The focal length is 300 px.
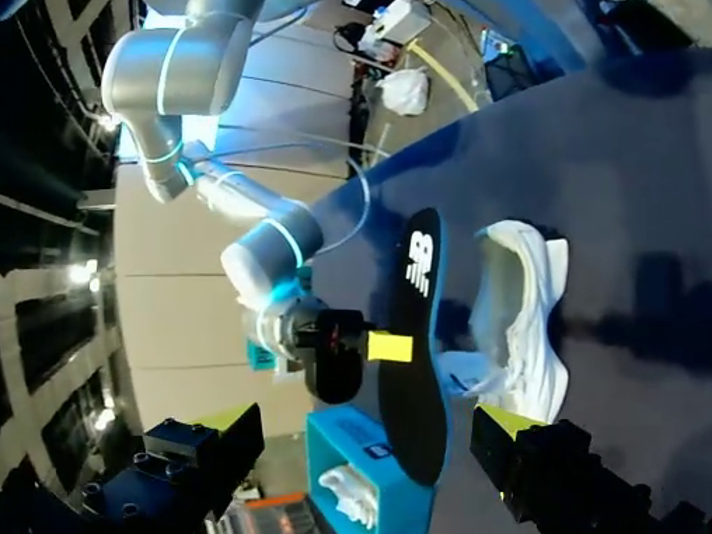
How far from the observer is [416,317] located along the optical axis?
0.244m

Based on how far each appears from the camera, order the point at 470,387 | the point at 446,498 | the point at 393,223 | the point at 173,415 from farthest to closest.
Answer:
1. the point at 173,415
2. the point at 393,223
3. the point at 446,498
4. the point at 470,387

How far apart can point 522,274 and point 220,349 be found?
232.2 cm

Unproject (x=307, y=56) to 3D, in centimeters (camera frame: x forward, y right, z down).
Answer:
(213.4, -44.3, -188.6)

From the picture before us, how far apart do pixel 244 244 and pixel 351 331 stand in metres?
0.225

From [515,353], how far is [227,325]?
7.350ft

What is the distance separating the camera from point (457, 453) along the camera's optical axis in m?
0.428

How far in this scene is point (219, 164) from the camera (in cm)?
56.5

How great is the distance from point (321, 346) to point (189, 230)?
6.475 ft

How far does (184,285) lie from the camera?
1.922 metres

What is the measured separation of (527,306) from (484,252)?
85 mm

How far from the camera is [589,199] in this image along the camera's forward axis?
275 mm

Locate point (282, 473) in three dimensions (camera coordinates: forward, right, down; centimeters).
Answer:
(410.6, -132.5, 350.9)

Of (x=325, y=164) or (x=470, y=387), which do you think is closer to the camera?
(x=470, y=387)

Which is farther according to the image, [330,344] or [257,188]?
[257,188]

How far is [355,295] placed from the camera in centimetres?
78.4

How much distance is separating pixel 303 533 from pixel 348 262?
312.4 cm

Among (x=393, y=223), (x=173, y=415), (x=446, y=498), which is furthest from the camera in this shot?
(x=173, y=415)

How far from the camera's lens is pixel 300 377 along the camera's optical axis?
181.5 cm

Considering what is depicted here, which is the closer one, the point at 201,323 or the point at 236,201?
the point at 236,201

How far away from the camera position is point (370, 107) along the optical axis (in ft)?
7.510

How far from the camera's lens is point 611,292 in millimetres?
246

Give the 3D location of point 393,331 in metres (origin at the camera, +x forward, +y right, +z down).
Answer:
(0.270, 0.035, 0.060)
